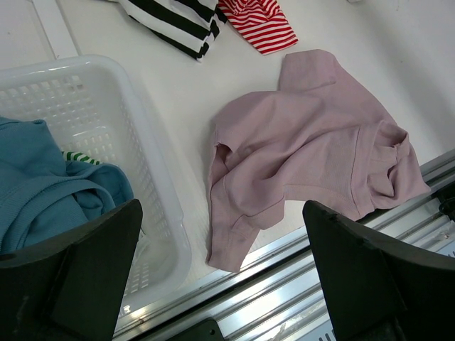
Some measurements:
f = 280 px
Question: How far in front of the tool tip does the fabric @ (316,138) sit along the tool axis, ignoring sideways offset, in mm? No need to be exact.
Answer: The fabric @ (316,138) is 215 millimeters ahead.

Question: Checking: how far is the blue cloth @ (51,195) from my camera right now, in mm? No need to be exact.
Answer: It's roughly 260 millimeters from the lens.

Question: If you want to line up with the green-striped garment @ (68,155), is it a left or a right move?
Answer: Left, as far as I can tell.

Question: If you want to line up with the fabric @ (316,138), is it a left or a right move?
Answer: Right!

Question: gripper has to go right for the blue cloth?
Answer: No.

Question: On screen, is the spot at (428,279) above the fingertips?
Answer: No.

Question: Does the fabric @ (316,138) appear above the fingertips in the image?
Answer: Yes.

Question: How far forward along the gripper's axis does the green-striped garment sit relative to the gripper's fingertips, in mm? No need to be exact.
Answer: Close to 160 millimeters.

